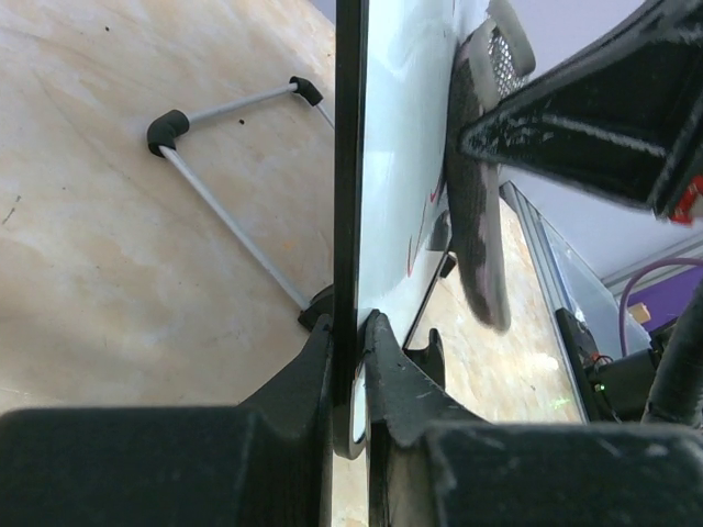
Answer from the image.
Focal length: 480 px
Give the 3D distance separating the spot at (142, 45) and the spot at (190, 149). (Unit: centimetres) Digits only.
6.1
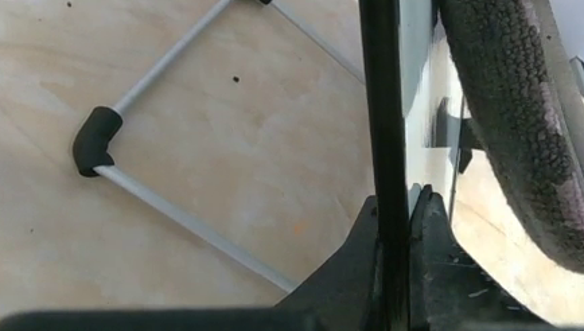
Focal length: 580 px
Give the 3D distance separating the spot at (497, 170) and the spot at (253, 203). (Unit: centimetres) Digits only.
12.3
